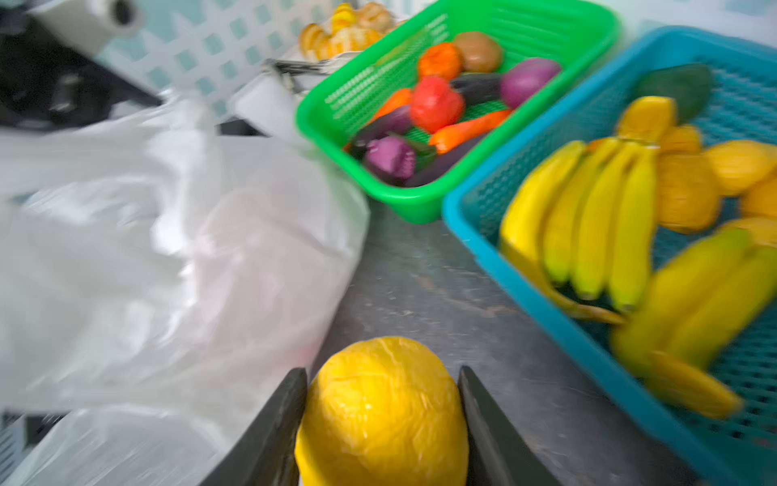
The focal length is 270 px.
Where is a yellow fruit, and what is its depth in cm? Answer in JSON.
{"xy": [381, 432], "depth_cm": 7.0}
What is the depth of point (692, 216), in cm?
27.1
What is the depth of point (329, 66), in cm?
53.6
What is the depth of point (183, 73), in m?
0.540
